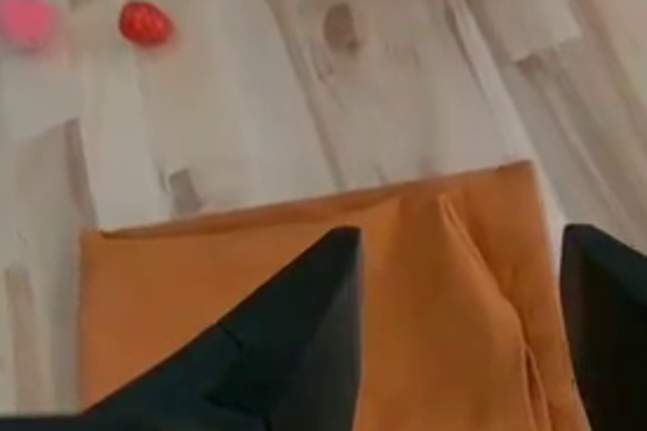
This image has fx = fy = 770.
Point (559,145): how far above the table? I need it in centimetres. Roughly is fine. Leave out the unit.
0

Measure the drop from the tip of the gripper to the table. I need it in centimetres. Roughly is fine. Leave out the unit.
23

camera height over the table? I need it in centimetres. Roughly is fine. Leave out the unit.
34

